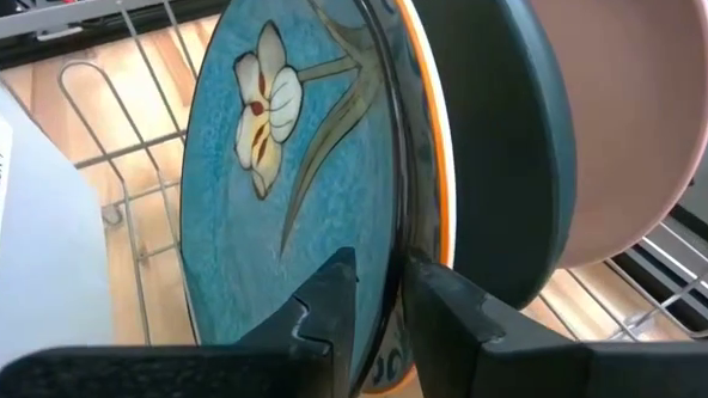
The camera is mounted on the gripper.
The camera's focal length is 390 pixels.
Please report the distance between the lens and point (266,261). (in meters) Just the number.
0.176
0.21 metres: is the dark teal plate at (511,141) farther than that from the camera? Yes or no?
no
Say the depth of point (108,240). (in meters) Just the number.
0.287
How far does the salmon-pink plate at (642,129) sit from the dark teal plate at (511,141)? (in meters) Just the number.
0.083
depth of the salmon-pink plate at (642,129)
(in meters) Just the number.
0.155
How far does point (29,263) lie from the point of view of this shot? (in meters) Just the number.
0.150
